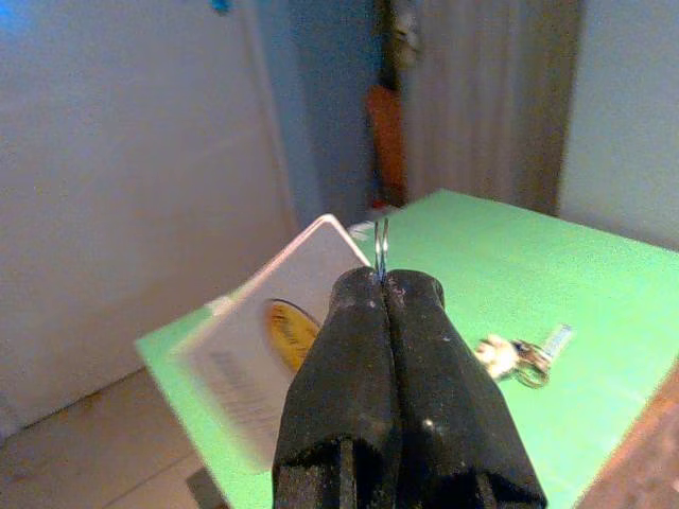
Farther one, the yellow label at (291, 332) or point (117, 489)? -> Point (117, 489).
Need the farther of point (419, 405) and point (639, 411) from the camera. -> Point (639, 411).
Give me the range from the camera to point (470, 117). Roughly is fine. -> Roughly 918 mm.
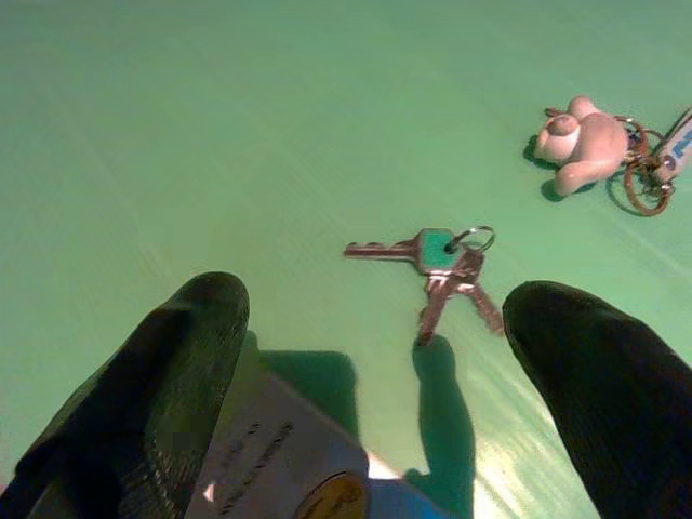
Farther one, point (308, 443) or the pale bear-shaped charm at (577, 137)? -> The pale bear-shaped charm at (577, 137).
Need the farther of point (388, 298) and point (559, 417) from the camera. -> Point (388, 298).
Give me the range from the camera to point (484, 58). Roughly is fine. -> Roughly 250 mm.
